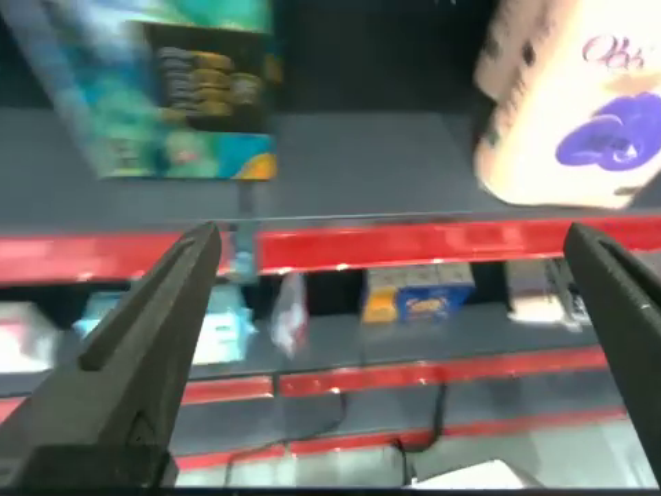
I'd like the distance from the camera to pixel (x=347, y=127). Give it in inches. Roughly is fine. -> 18
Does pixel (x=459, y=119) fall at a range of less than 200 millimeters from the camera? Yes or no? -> No.
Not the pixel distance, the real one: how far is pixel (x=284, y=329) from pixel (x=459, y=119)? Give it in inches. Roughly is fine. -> 15
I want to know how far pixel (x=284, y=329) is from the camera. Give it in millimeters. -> 655
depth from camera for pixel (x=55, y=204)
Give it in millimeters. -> 374
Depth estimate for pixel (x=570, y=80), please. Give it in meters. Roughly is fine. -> 0.30
